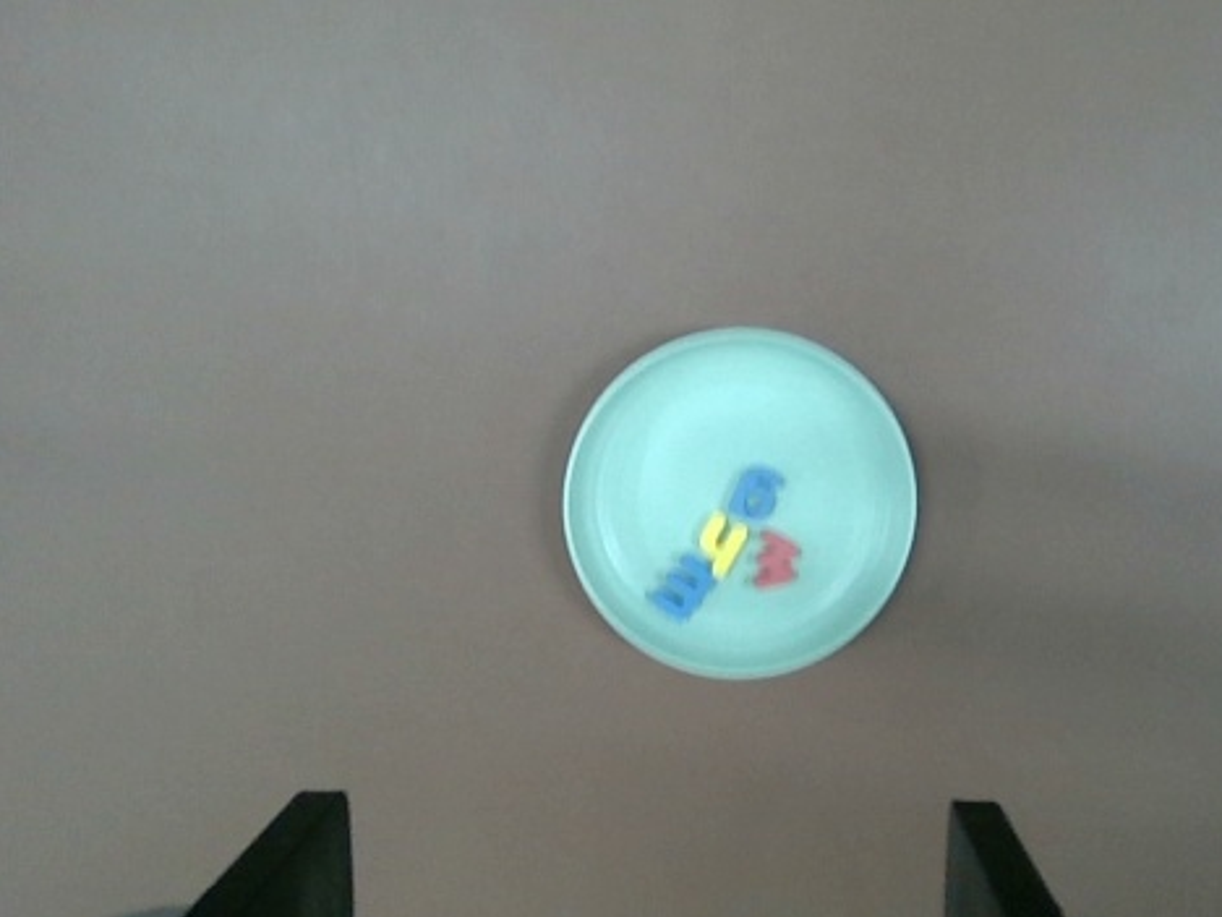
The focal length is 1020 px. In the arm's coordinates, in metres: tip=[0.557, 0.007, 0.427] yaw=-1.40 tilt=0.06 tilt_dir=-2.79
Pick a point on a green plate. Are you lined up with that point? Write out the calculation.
Green plate: at (740, 489)
Where the gripper would land: (690, 469)
Gap right in the picture ≈ 0.028 m
Gap up in the picture ≈ -0.013 m
Picture right, in the arm's axes = (cos(yaw), sin(yaw)) = (cos(-1.40), sin(-1.40)) = (0.170, -0.985)
Picture up, in the arm's axes = (-sin(yaw), cos(yaw)) = (0.985, 0.170)
Move = gap right × picture right + gap up × picture up = 0.028 × (0.170, -0.985) + (-0.013) × (0.985, 0.170) = (-0.008, -0.030) m
Target = tip + move = (0.557, 0.007) + (-0.008, -0.030) = (0.549, -0.023) m
Distance to move = √((-0.008)² + (-0.030)²) = 0.031 m
Lined up (within 0.02 m)? 0.031 ≥ 0.02, so no
